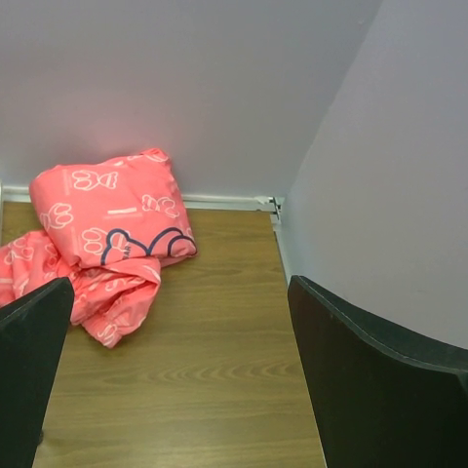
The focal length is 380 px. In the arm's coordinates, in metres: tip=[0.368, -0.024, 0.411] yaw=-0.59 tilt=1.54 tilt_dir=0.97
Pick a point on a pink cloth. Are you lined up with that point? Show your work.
Pink cloth: at (114, 219)
Spot straight below the gripper: (144, 454)
Error right in the image ≈ -0.066 m
Error up in the image ≈ 0.289 m
Image right, in the arm's axes = (cos(yaw), sin(yaw)) = (cos(-0.59), sin(-0.59)) = (0.831, -0.556)
Image up, in the arm's axes = (-sin(yaw), cos(yaw)) = (0.556, 0.831)
Move = error right × image right + error up × image up = -0.066 × (0.831, -0.556) + 0.289 × (0.556, 0.831) = (0.106, 0.277) m
Goal = tip + move = (0.368, -0.024) + (0.106, 0.277) = (0.474, 0.253) m
Length of the move = √(0.106² + 0.277²) = 0.297 m
Lined up (within 0.02 m)? 0.297 ≥ 0.02, so no
